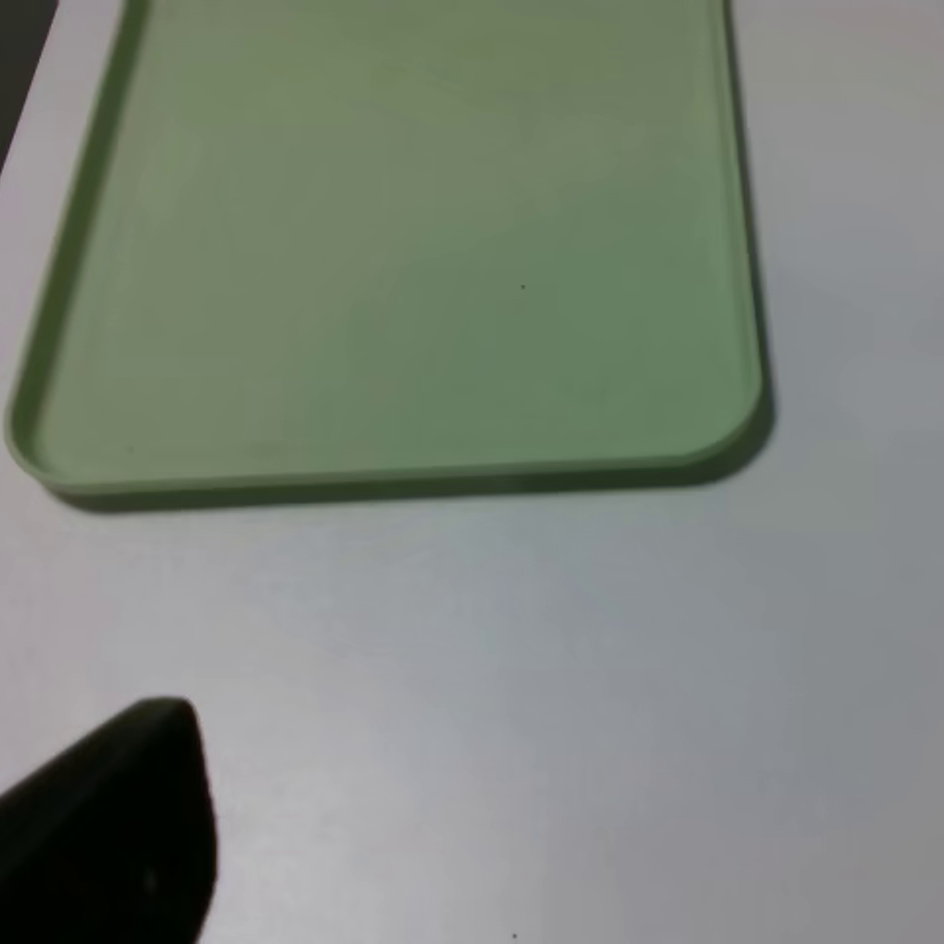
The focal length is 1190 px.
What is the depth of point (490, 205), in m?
0.485
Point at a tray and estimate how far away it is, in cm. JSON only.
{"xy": [388, 236], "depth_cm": 47.9}
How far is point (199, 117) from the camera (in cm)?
52.3
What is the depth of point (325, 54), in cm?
53.8
